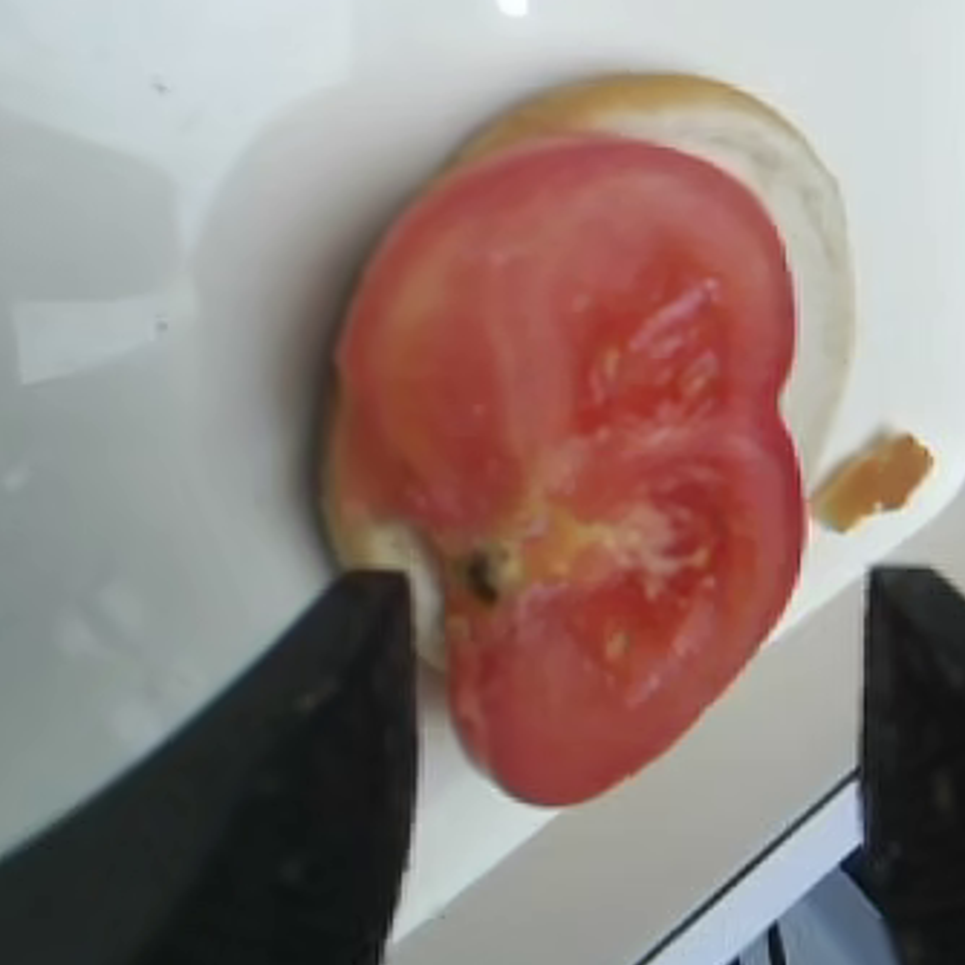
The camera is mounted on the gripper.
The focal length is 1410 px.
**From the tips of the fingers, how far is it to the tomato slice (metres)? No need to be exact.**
0.04

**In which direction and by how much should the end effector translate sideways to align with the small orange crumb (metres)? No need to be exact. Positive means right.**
0.04

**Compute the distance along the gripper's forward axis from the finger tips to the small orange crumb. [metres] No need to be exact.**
0.12

